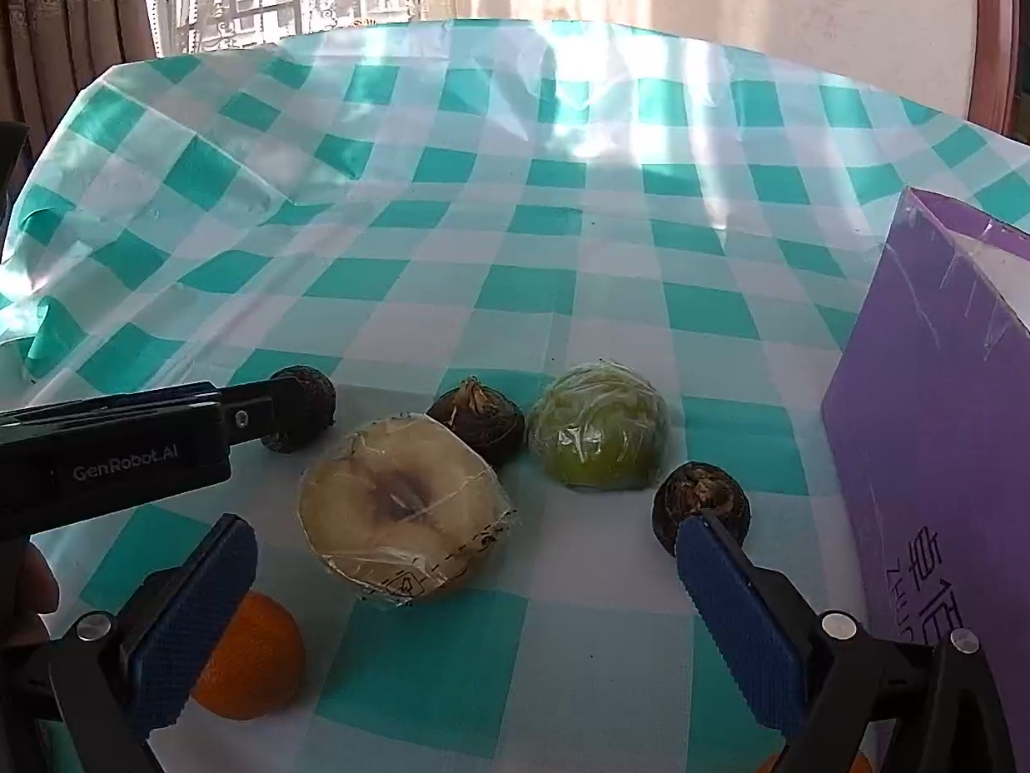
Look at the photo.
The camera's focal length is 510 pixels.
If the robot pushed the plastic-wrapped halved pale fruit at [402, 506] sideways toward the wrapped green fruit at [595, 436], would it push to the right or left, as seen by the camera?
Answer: right
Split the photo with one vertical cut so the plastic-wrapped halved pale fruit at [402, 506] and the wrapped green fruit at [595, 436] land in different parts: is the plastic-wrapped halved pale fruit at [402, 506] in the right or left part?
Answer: left
